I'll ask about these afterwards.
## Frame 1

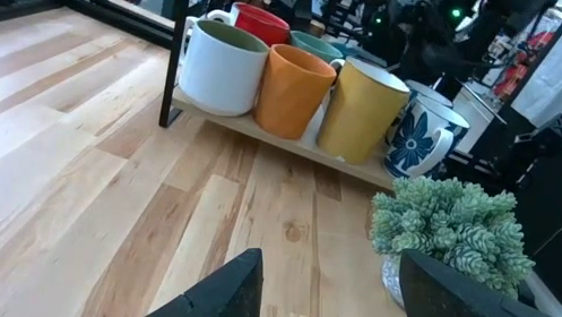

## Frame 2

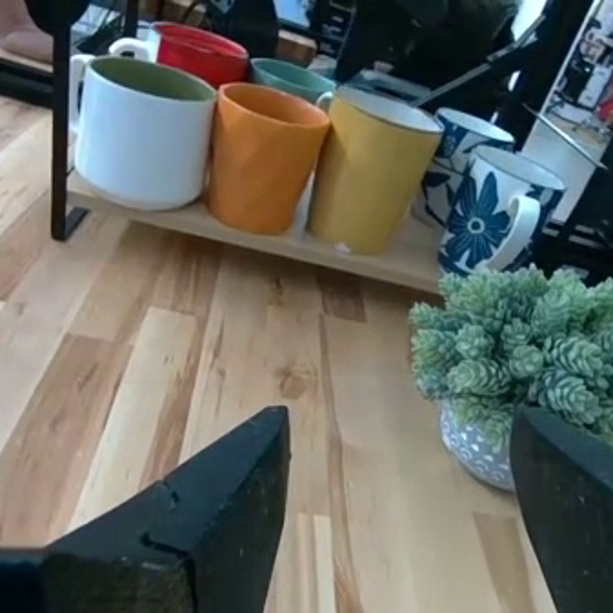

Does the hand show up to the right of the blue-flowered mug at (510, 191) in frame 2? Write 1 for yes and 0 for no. 0
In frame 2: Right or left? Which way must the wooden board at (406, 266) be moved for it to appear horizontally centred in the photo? Left.
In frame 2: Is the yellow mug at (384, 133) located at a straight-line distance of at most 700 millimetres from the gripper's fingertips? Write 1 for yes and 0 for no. 1
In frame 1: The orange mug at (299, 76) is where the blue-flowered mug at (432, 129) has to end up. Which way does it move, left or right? Left.
